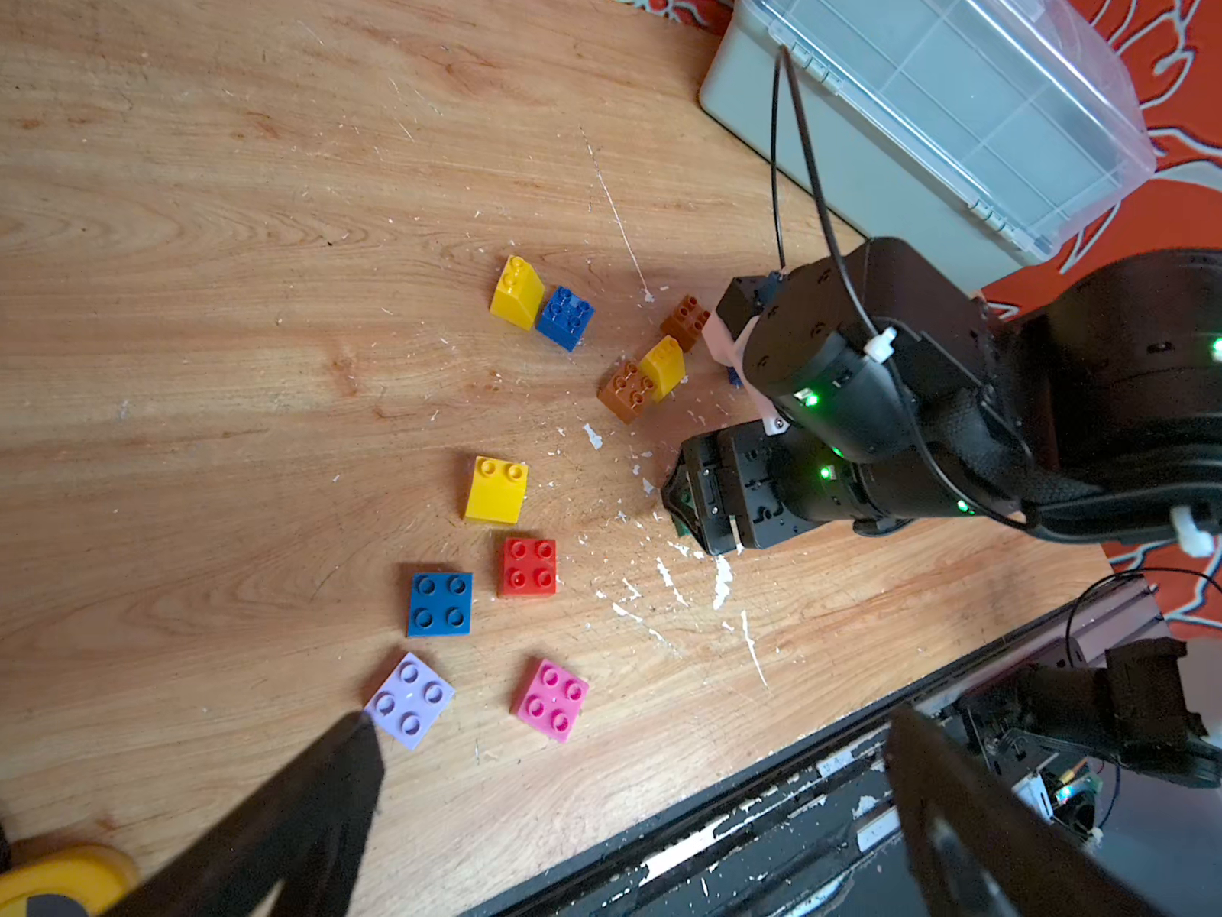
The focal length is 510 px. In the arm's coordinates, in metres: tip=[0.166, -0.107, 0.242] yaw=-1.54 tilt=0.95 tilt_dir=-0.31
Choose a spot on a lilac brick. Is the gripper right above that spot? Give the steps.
Lilac brick: at (411, 701)
Going straight down, the gripper lands at: (458, 697)
Error right in the image ≈ -0.025 m
Error up in the image ≈ 0.000 m
Image right, in the arm's axes = (cos(yaw), sin(yaw)) = (cos(-1.54), sin(-1.54)) = (0.031, -1.000)
Image up, in the arm's axes = (-sin(yaw), cos(yaw)) = (1.000, 0.031)
Move = error right × image right + error up × image up = -0.025 × (0.031, -1.000) + 0.000 × (1.000, 0.031) = (-0.001, 0.025) m
Goal = tip + move = (0.166, -0.107) + (-0.001, 0.025) = (0.165, -0.082) m
Length of the move = √((-0.001)² + 0.025²) = 0.025 m
Lined up (within 0.02 m)? 0.025 ≥ 0.02, so no
